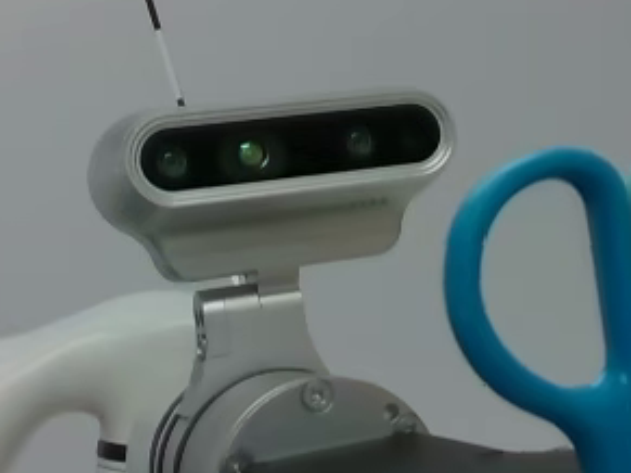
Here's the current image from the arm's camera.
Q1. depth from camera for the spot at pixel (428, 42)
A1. 842 mm

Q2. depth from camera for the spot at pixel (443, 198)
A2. 852 mm

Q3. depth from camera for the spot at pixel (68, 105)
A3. 818 mm

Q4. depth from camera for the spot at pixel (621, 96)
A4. 858 mm

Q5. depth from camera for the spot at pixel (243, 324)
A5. 381 mm

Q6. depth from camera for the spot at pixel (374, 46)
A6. 839 mm

